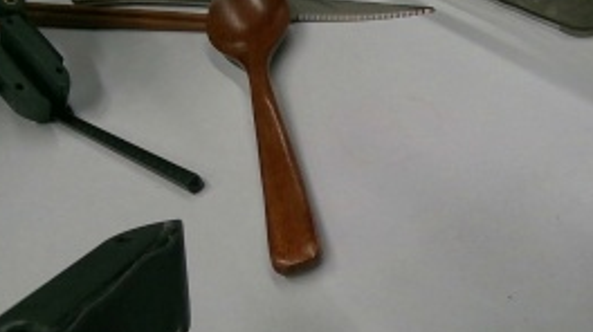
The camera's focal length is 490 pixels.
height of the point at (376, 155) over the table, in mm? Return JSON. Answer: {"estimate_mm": 0}
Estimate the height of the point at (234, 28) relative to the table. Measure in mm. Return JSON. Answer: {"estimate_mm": 18}
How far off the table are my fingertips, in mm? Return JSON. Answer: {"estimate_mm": 35}
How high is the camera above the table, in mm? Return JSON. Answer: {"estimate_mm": 126}
